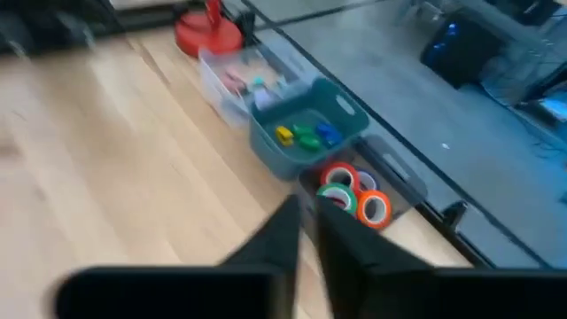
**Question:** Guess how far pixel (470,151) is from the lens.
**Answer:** 206.1 centimeters

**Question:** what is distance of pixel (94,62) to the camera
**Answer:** 54.4 centimeters

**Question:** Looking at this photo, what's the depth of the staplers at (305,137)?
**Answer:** 54.4 centimeters

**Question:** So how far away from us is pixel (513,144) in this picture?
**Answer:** 225.3 centimeters

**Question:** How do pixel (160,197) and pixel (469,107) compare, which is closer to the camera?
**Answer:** pixel (160,197)

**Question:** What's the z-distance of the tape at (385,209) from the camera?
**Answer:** 46.8 centimeters

